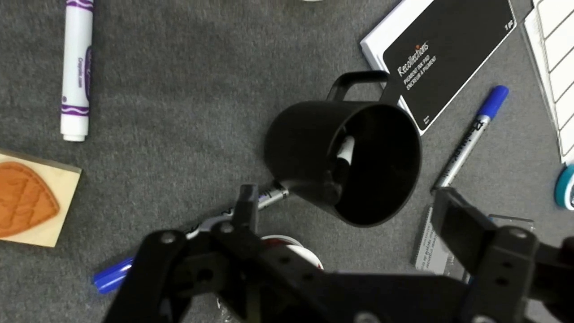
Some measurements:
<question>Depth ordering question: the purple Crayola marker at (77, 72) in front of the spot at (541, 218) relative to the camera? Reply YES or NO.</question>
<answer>YES</answer>
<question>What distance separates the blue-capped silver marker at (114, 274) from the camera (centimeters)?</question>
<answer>23.8</answer>
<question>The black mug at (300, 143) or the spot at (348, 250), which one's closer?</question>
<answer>black mug at (300, 143)</answer>
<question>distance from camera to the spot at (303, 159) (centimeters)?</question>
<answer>21.6</answer>
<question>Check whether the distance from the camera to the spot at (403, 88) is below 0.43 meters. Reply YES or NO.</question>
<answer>YES</answer>
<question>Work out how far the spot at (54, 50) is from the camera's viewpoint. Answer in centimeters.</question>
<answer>20.9</answer>
